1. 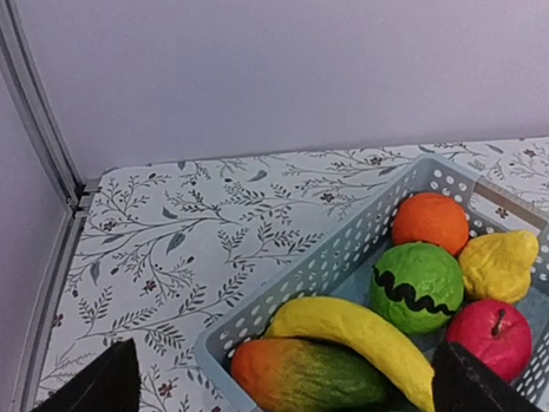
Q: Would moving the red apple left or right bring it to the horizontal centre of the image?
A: left
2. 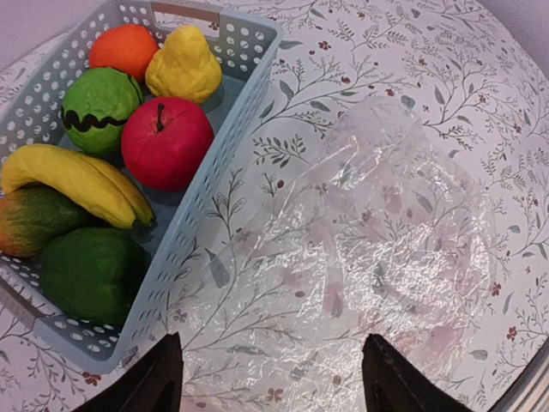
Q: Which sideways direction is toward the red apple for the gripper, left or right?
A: left
